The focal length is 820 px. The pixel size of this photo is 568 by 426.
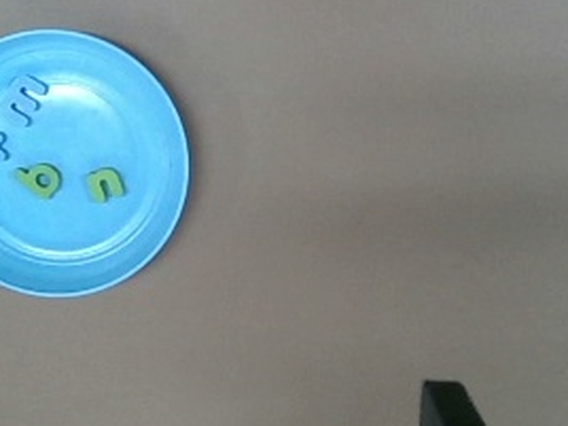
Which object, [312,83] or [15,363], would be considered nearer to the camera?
[312,83]

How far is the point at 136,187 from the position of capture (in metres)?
0.618

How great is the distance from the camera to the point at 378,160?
2.061 ft

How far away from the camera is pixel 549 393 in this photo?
0.682 m

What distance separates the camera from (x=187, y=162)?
0.595 m

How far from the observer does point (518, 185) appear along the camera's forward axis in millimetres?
639

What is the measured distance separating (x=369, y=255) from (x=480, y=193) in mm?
96

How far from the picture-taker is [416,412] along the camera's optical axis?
0.680 metres

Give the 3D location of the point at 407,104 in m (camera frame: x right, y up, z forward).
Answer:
(0.093, 0.082, 0.619)

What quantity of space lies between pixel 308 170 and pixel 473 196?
0.128 meters

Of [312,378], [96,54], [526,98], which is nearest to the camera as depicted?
[96,54]

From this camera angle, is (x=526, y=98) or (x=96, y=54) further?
(x=526, y=98)

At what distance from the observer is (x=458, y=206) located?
640 millimetres

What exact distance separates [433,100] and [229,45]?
0.158 meters

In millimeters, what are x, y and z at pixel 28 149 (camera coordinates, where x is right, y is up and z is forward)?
(-192, 48, 606)

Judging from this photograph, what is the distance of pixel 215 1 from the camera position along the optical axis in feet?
1.943

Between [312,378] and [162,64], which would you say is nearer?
[162,64]

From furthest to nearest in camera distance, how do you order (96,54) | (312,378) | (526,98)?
(312,378) > (526,98) > (96,54)

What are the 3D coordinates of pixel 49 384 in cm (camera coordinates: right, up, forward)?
(-18.6, -13.5, 65.8)

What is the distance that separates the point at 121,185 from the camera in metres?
0.617

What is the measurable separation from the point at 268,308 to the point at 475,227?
17.1 centimetres

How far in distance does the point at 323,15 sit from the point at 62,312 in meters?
0.304

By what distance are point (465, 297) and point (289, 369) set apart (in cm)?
14.8
